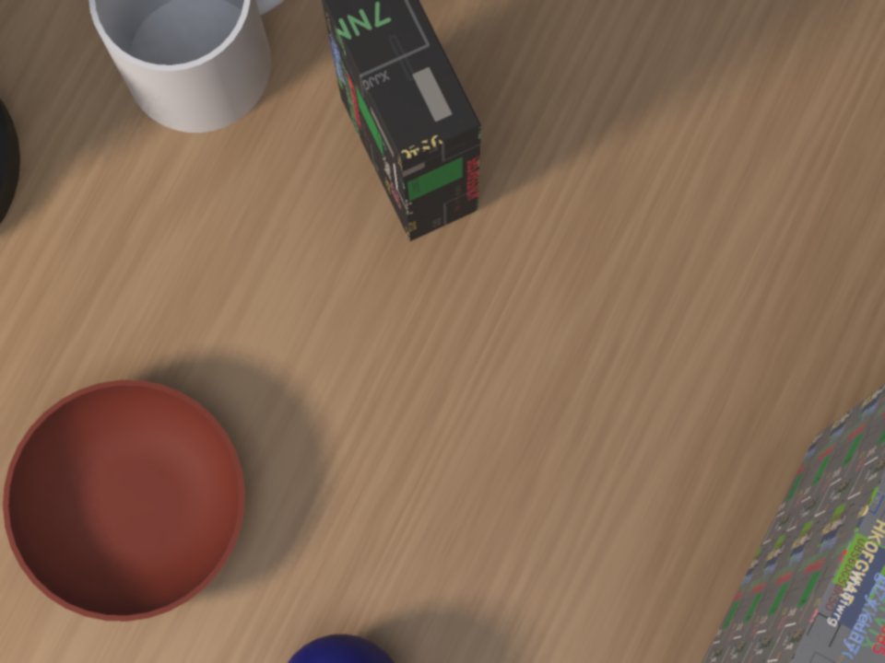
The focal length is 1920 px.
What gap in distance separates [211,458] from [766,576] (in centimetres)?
30.0

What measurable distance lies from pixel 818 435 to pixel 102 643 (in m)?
0.397

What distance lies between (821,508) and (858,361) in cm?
20.4

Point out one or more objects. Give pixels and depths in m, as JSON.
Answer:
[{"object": "box", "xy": [407, 110], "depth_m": 0.905}]

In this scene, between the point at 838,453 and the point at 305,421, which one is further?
the point at 305,421

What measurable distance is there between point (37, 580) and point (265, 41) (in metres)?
0.315

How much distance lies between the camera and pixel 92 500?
3.373ft

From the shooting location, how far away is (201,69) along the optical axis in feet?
3.196

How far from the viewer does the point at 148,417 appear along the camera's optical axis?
1028 mm

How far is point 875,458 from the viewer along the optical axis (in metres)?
0.776

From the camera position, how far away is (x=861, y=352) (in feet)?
3.425

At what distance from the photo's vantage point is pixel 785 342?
104.5 centimetres

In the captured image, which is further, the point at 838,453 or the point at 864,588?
the point at 838,453

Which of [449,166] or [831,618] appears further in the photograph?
[449,166]

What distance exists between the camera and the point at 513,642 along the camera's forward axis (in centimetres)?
101.6

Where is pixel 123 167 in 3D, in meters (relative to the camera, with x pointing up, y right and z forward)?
(0.092, -0.178, 1.068)

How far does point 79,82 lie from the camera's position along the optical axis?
107.7cm

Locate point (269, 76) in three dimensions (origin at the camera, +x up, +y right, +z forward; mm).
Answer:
(143, -97, 1077)
